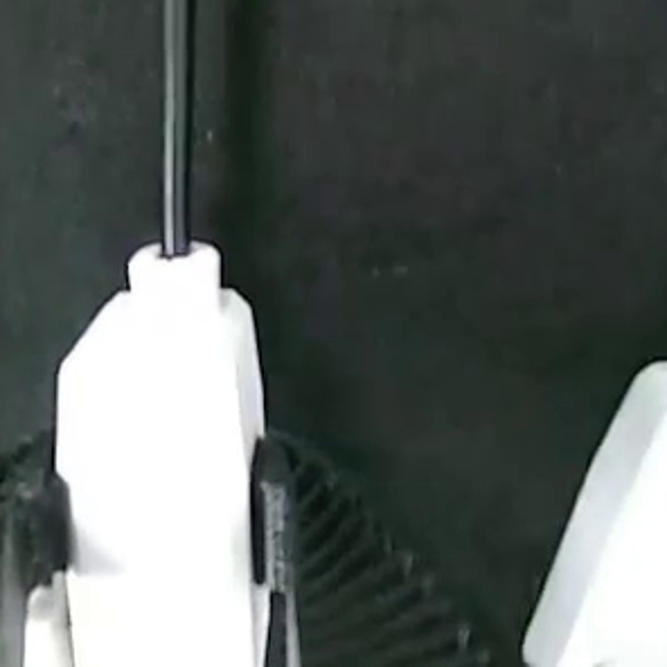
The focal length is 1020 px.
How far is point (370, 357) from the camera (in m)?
0.127
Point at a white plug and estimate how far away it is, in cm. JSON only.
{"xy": [163, 399], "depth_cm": 10.9}
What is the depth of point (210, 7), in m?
0.114
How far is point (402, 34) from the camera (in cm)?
11.4
